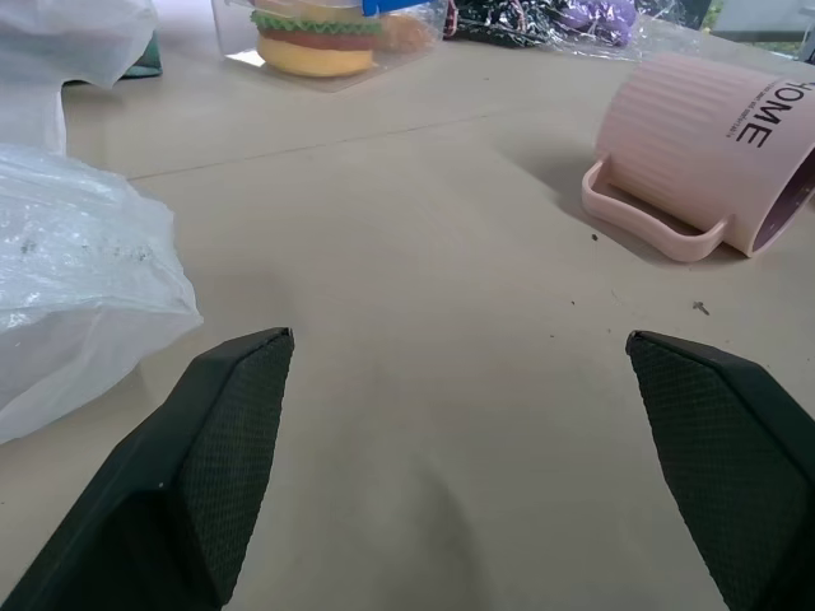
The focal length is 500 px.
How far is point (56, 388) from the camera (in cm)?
11.8
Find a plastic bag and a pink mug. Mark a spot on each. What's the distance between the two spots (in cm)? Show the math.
Plastic bag: at (599, 28), depth ≈ 53.6 cm
Pink mug: at (703, 139), depth ≈ 22.6 cm
Offset across the image ≈ 23.8 cm
Depth offset = 53.6 - 22.6 = 31.0 cm
Distance = sqrt(offset across the image^2 + depth offset^2) = sqrt(23.8^2 + 31.0^2) = 39.1 cm
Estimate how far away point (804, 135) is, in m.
0.199
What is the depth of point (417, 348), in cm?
16.7
